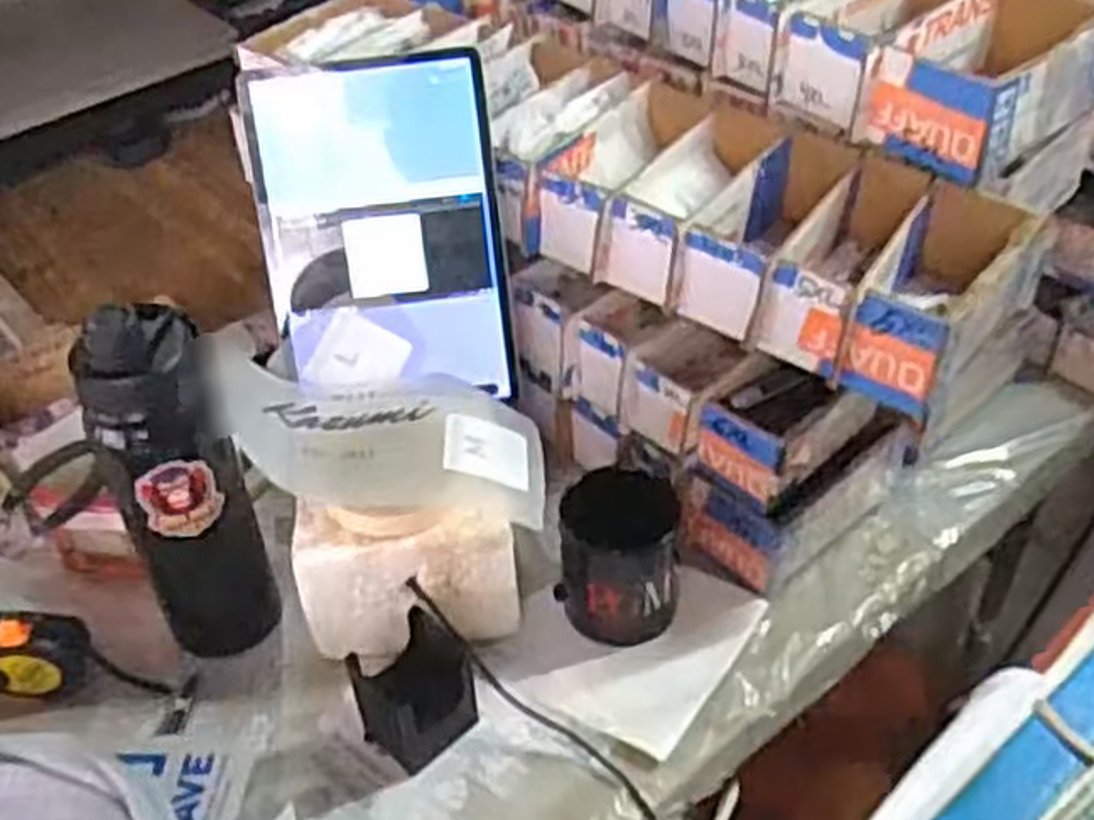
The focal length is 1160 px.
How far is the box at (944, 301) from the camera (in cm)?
74.2
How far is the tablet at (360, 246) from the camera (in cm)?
79.6
